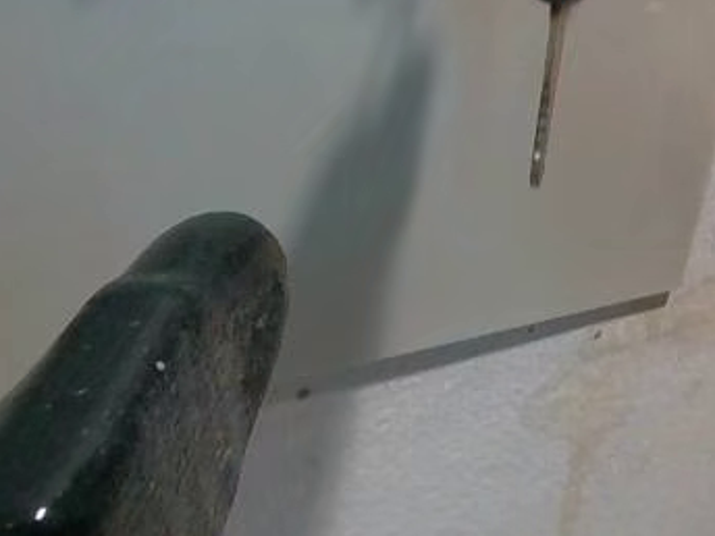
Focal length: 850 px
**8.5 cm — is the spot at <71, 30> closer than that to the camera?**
Nope.

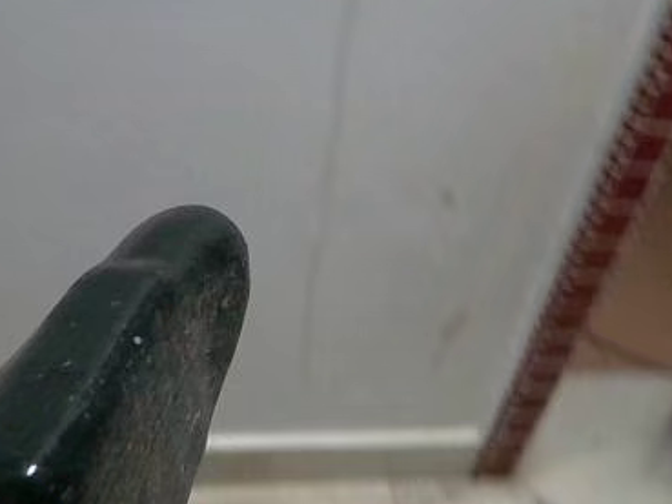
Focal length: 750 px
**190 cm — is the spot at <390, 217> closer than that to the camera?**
Yep.

